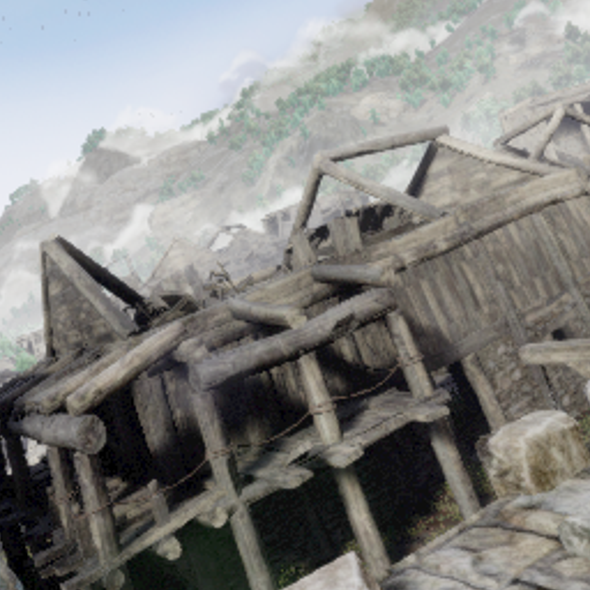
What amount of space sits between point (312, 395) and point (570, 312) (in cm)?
954

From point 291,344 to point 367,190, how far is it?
912 cm

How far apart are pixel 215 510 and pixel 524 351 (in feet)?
21.2

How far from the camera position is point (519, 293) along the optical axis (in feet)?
66.6

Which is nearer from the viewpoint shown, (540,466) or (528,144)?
(540,466)

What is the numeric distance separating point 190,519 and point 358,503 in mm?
3265

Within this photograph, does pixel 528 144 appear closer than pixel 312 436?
No

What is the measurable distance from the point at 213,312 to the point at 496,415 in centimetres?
765

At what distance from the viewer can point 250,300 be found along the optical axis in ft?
54.3

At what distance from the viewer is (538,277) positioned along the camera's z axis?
20.7 meters

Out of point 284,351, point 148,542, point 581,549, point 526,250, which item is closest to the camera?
point 581,549

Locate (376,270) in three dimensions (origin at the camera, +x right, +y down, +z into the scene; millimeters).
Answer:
(1540, -548, 15562)

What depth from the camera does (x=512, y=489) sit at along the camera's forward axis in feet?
11.4

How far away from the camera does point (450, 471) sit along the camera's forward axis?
15.5 m

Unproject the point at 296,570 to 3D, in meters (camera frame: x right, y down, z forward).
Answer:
(-0.13, 5.14, 14.62)

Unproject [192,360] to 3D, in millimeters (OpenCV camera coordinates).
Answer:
(-1937, 1154, 13297)

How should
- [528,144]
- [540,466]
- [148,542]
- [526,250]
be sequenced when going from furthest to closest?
[528,144] → [526,250] → [148,542] → [540,466]

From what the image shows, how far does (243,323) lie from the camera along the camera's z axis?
16252 mm

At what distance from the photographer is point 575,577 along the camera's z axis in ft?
8.96

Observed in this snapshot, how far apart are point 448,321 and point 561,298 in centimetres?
380

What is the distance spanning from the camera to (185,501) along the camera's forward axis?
1431cm

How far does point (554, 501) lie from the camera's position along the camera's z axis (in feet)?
10.9

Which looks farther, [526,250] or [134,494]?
[526,250]
